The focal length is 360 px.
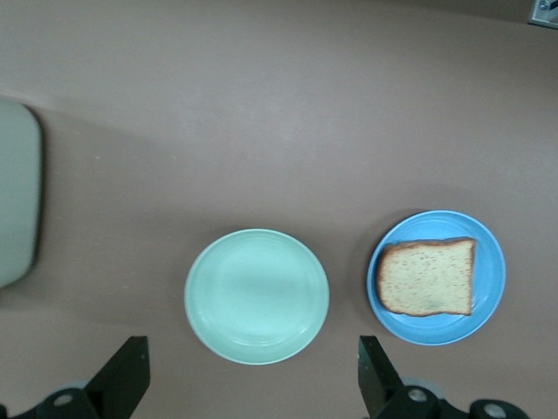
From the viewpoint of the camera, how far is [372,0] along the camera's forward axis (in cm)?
47.8

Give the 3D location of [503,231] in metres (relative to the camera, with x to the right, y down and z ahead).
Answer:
(0.334, 0.032, 0.526)

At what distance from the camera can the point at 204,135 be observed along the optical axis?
0.492 m

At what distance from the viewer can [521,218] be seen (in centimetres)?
52.4

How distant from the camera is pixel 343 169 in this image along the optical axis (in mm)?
505

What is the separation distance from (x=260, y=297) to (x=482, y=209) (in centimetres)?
35.1

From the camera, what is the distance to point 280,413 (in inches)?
21.59

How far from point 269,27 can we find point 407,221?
1.077ft

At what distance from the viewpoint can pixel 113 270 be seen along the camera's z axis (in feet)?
1.675

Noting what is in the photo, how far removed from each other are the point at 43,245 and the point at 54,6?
12.72 inches

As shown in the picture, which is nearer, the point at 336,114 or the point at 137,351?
the point at 137,351

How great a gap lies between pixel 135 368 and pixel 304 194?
1.285 ft

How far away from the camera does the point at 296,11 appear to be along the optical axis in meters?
0.476

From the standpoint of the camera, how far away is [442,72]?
49.3cm

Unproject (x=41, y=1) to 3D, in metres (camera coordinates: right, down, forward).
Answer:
(-0.311, -0.273, 0.461)

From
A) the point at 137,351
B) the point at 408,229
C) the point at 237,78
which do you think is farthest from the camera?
the point at 408,229

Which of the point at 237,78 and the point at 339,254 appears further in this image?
the point at 339,254

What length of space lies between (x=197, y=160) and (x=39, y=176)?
211mm

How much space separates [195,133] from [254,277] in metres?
0.220

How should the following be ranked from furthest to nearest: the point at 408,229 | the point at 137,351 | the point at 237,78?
the point at 408,229 > the point at 237,78 > the point at 137,351

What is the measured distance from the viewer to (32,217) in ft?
1.537

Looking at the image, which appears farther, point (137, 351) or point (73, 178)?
point (73, 178)

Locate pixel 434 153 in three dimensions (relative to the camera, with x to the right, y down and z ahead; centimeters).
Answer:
(22.3, -7.9, 50.8)
